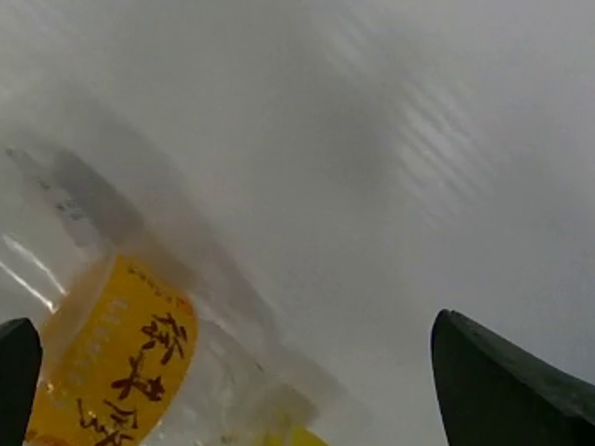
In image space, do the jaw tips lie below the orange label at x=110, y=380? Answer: No.
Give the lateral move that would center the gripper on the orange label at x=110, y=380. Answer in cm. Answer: From here, 3.0 cm left.
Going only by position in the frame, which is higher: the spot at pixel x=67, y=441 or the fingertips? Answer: The fingertips are higher in the frame.
